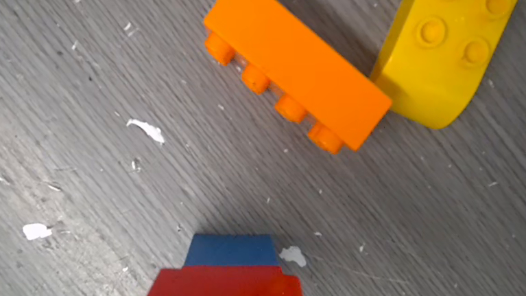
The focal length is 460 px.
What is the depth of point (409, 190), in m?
0.179
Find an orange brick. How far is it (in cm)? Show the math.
Position in the image: (324, 88)
Endpoints: (215, 3), (368, 134)
Size in the image = √((368 - 215)² + (134 - 3)²) = 201 px
Physical size ≈ 6.1 cm
Distance from the camera = focal length × physical size / size in the image = 460 × 6.1 / 201 = 14.0 cm
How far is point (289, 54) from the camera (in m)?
0.144
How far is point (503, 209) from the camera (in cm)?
17.9
